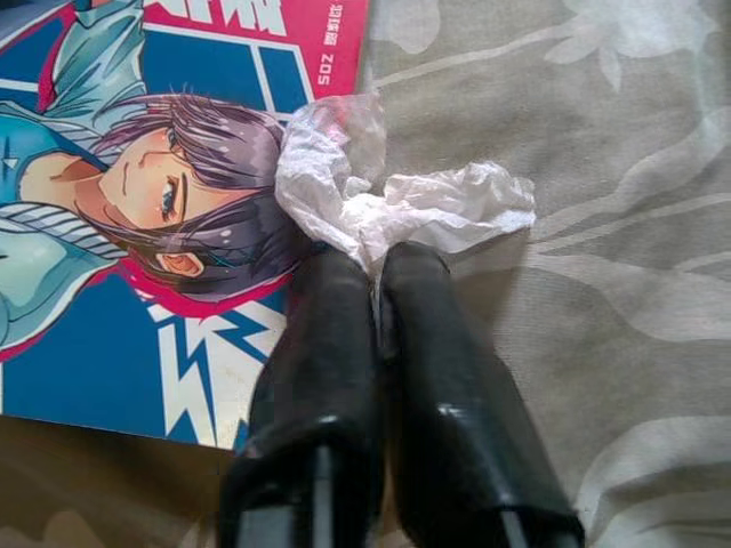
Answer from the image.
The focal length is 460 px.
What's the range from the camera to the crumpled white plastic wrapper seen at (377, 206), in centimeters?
10.9
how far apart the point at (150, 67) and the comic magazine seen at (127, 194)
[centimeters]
3.5
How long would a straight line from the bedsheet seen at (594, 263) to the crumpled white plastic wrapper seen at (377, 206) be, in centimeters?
5.4
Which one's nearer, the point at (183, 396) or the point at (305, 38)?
point at (183, 396)
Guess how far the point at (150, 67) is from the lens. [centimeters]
11.4
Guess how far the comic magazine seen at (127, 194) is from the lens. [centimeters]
10.2
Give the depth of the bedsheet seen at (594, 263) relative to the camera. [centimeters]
10.9
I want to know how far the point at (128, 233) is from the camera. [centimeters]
9.9
